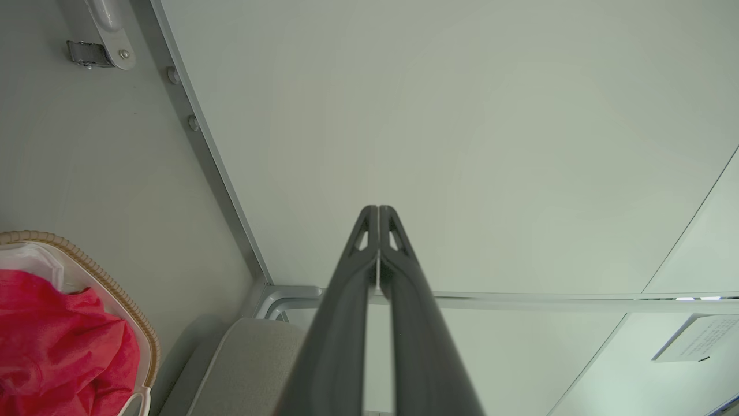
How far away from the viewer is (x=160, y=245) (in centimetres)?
57.4

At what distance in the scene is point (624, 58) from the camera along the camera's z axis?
1.455 ft

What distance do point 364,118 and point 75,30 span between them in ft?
1.627

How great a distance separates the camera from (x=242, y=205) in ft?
2.401

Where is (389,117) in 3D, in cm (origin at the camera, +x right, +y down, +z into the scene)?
(4.0, -16.4, 56.4)

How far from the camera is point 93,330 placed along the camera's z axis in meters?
0.323

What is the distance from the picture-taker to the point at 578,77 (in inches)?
18.58

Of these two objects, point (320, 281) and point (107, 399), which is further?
point (320, 281)

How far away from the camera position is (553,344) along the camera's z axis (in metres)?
0.886

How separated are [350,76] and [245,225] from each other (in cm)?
49.8

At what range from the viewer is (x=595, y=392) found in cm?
102.5

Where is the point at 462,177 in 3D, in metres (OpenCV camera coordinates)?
(0.204, -0.047, 0.619)

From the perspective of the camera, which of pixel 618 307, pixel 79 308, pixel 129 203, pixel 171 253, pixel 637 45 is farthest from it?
pixel 618 307

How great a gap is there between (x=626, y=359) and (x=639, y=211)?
64.8 centimetres

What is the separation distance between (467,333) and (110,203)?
0.986 metres

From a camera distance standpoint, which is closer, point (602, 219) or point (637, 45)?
point (637, 45)

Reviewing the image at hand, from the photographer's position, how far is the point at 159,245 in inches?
22.40
